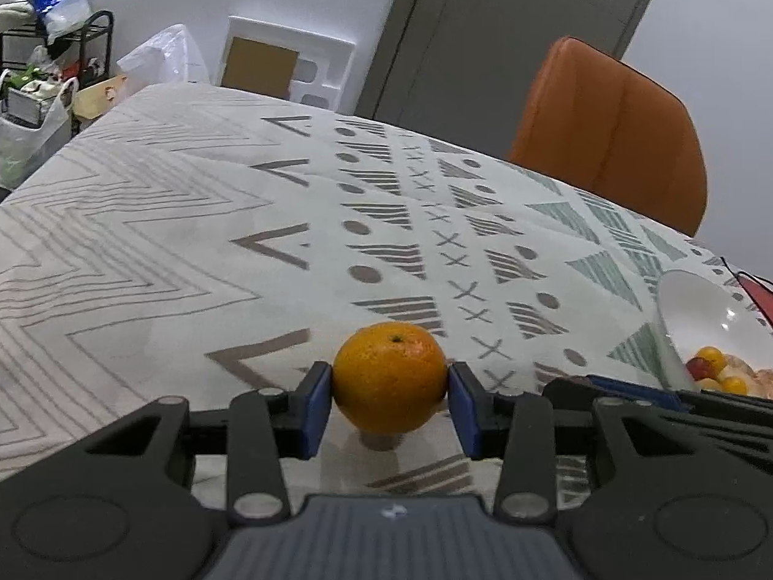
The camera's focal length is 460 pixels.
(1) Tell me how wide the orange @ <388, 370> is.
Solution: 3.6 cm
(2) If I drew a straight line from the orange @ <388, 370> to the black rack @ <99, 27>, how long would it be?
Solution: 176.2 cm
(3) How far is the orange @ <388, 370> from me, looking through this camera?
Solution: 13.7 cm
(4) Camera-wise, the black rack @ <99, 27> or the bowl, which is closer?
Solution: the bowl
